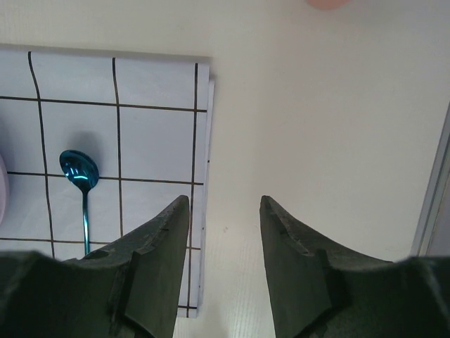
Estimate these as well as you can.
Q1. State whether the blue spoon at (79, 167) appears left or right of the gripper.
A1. Left.

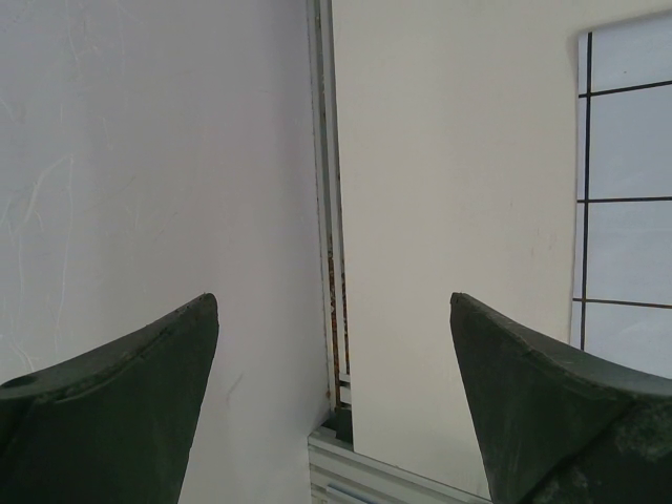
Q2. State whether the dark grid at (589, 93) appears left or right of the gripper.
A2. Right.

